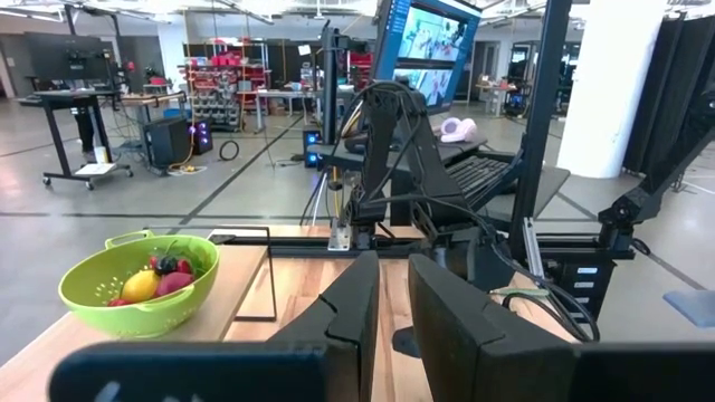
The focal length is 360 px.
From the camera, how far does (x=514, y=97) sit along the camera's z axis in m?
4.116

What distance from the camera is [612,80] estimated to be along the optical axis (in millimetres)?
3137

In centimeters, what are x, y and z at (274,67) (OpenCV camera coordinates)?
(-102.3, -162.2, 427.2)

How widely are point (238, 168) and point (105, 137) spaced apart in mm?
1248

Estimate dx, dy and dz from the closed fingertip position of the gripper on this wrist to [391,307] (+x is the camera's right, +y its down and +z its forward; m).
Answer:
(0.033, 0.125, 0.396)

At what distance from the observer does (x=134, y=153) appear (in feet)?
12.166

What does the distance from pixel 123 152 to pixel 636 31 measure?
484.7cm

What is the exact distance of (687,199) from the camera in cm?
288.0

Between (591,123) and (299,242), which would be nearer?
(299,242)

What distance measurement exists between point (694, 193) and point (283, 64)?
164.56 inches

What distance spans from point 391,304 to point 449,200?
0.579ft

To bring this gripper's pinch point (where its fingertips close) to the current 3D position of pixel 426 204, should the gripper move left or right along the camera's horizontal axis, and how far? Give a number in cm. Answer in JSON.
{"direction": "right", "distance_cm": 7.0}

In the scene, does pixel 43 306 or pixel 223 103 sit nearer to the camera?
pixel 43 306

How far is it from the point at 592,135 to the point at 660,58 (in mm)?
851

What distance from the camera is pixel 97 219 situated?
2.485 metres

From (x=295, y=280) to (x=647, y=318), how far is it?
1.849m

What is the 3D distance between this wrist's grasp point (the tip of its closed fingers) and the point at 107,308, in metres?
0.336

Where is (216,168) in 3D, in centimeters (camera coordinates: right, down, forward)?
(-137.4, -34.6, 343.3)

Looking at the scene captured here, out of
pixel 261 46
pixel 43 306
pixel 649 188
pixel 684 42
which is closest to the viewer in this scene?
pixel 649 188

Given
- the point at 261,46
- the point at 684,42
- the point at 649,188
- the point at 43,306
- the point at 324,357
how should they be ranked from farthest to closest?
the point at 261,46, the point at 684,42, the point at 43,306, the point at 649,188, the point at 324,357

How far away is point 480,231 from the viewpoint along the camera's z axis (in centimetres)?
41.3

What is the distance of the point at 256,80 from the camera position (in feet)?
14.106

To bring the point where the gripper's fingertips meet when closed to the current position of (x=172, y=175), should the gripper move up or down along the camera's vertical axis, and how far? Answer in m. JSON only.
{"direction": "up", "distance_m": 0.276}

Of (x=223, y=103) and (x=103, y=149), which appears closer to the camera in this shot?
(x=103, y=149)

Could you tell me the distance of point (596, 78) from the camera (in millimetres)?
3193

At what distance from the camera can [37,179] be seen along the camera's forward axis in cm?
309.1

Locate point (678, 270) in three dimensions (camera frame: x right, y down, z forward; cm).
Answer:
(180.0, 37.6, 202.4)
